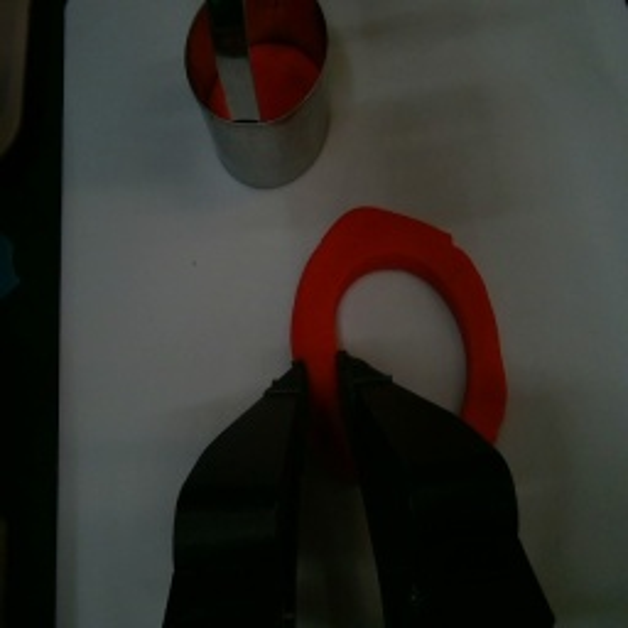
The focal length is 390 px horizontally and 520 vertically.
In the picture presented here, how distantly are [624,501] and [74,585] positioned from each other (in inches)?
8.20

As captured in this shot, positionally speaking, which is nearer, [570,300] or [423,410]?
[423,410]

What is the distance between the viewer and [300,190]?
0.568 feet

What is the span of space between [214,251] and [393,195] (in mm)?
81

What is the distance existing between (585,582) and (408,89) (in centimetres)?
16.5

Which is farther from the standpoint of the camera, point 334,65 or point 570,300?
point 334,65

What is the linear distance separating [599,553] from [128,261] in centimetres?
20.7

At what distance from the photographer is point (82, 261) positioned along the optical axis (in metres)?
0.175

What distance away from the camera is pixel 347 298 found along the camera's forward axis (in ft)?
0.530

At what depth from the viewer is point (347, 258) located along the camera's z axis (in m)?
0.158

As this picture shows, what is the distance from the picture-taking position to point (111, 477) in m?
0.155

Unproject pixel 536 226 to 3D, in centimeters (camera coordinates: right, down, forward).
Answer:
(9.4, -2.8, 16.1)

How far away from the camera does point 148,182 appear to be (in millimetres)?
180

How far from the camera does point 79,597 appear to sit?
0.146 meters

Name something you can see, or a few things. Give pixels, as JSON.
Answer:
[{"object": "dough ring", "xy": [482, 320]}]

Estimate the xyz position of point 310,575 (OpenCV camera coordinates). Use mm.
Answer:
(-1, 72, 141)

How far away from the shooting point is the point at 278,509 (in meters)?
0.072
